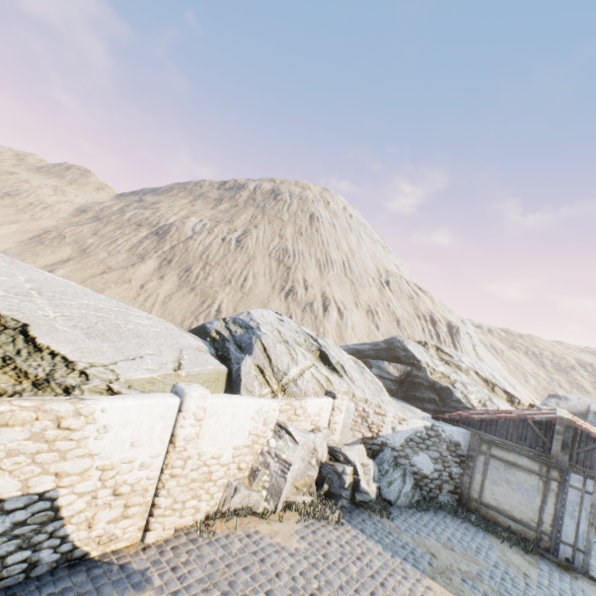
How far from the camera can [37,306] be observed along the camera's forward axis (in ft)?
29.5

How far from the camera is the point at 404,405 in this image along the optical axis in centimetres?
2173

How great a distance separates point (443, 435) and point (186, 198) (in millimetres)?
77448

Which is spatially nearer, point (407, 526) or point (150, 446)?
point (150, 446)

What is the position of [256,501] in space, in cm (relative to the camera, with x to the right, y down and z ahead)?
(-116, 563, 868)

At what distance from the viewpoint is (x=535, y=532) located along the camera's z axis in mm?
10686

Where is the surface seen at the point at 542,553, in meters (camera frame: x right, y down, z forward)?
(8.07, 8.43, 10.43)

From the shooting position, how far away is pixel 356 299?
178 feet

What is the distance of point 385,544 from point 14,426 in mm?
9254

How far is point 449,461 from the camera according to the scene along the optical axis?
12340 millimetres

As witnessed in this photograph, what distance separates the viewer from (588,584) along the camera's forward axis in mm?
9366

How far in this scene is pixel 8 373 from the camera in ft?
23.9

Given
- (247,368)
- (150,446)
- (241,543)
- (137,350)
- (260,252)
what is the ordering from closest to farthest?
(150,446), (241,543), (137,350), (247,368), (260,252)

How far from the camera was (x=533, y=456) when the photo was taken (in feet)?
36.6

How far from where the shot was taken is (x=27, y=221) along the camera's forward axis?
180 feet

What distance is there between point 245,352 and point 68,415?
283 inches

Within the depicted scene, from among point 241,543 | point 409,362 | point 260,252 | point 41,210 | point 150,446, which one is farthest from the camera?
point 41,210

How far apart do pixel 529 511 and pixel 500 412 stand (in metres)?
4.75

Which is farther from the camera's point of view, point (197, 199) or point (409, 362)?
point (197, 199)

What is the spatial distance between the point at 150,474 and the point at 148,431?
971 millimetres

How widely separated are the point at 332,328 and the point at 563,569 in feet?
114

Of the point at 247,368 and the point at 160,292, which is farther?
the point at 160,292

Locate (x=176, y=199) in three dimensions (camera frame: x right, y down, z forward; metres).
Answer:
(-28.84, -23.24, 74.73)
